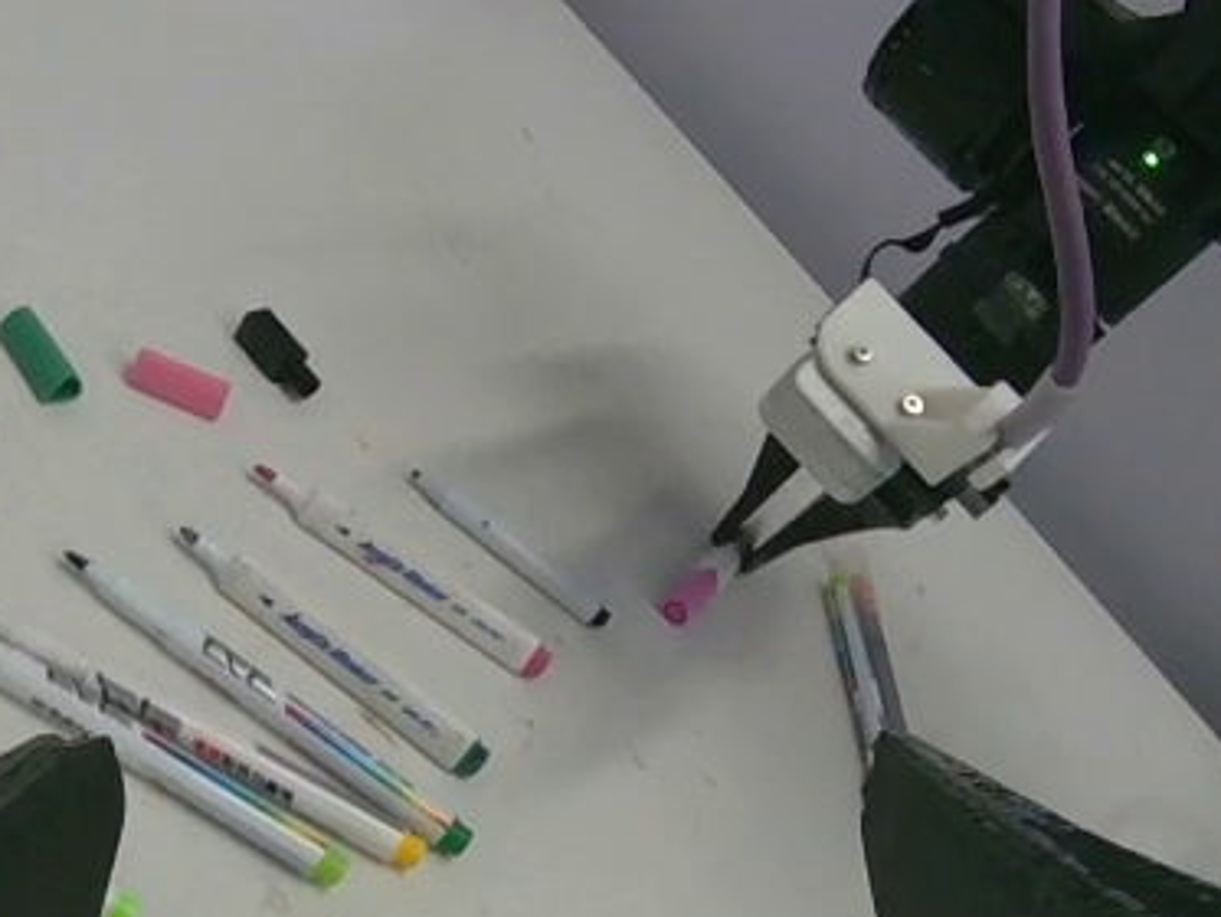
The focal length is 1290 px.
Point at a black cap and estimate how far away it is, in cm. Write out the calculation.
Pixel: (273, 352)
Opposite edges: (245, 317), (312, 393)
Apparent size = √((312 - 245)² + (393 - 317)²) = 101 px
True size ≈ 3.4 cm
Distance = focal length × true size / apparent size = 1290 × 3.4 / 101 = 43.4 cm
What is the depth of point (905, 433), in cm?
35.3
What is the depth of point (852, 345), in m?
0.361
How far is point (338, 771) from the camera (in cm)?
35.0
